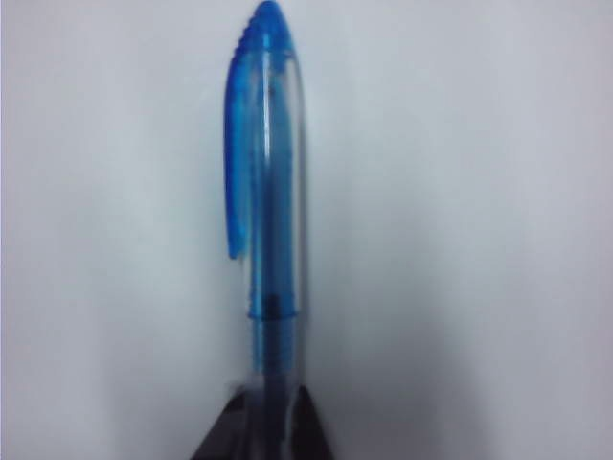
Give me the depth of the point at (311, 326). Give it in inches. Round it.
4 inches
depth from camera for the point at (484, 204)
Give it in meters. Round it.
0.10 meters
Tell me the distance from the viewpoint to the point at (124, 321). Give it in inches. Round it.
4 inches
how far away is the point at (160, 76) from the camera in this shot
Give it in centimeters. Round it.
9 centimeters
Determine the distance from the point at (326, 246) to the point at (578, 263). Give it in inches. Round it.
2 inches
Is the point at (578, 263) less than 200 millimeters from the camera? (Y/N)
Y
